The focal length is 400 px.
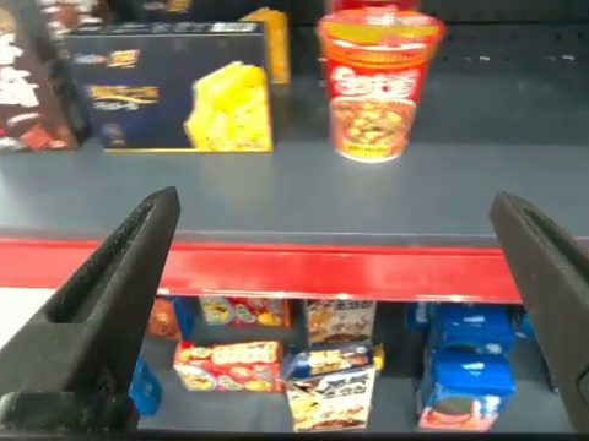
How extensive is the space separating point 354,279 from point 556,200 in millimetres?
172

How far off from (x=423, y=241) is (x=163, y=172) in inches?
8.72

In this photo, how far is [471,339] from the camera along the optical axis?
1.597ft

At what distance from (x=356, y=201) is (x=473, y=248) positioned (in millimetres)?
90

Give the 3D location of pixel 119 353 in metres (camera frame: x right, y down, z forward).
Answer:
(-0.037, 0.028, 0.085)

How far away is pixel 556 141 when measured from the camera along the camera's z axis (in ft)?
1.200

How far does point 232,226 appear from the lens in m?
0.291

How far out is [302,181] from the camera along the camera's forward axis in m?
0.329

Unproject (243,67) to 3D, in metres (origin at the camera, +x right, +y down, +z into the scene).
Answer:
(-0.040, -0.121, 0.319)

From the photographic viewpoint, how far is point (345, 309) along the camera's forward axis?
557mm

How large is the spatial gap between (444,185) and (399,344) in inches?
13.44

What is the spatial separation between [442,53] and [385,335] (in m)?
0.396

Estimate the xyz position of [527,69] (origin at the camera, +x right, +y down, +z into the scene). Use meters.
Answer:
(0.284, -0.185, 0.481)

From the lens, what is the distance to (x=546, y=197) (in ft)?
1.003

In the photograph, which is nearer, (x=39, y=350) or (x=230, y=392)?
(x=39, y=350)

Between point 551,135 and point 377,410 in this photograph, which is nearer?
point 551,135

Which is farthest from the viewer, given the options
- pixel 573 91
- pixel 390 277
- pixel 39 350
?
pixel 573 91

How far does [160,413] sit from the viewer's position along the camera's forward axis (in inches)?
21.68

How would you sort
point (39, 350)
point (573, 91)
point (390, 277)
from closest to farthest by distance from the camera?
point (39, 350)
point (390, 277)
point (573, 91)

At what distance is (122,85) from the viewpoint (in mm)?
333

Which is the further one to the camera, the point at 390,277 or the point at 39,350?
the point at 390,277

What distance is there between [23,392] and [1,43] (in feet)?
1.183

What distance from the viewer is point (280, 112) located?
0.415 m
